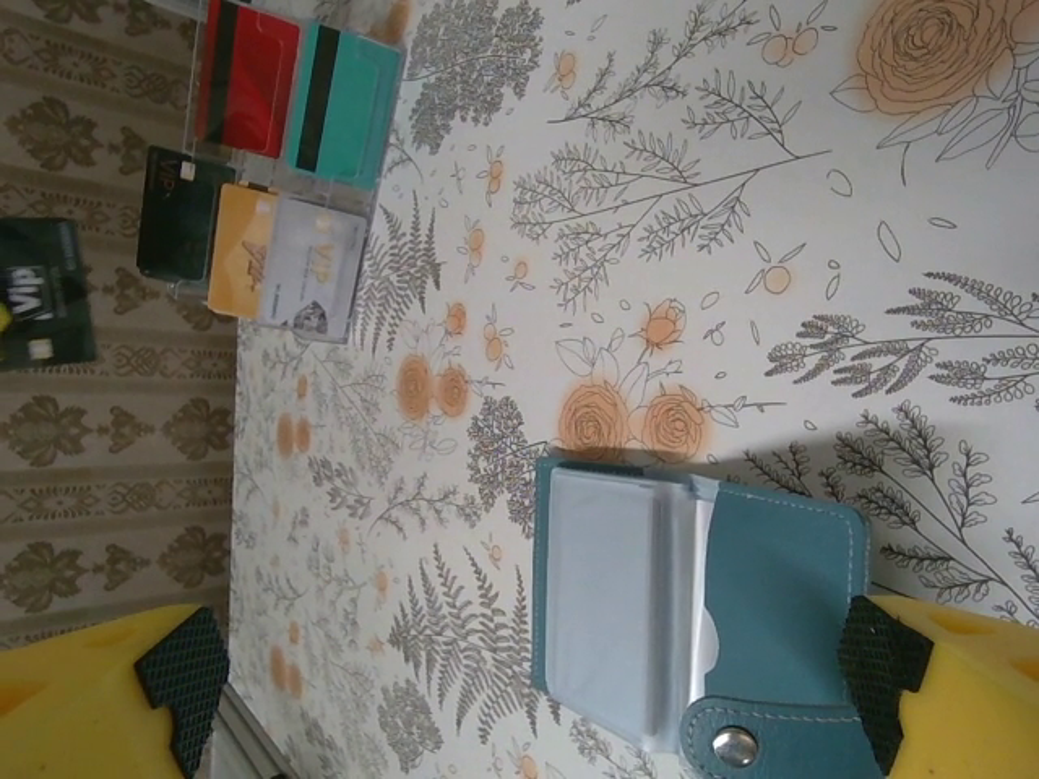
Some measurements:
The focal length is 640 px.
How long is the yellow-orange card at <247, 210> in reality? 8.7 centimetres
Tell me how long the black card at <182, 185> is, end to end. 8.6 centimetres
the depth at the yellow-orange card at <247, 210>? 41.7 centimetres
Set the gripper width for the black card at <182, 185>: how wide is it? 4.9 centimetres
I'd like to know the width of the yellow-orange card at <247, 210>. 3.4 centimetres
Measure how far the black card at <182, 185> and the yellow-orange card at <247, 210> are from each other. 5.7 centimetres
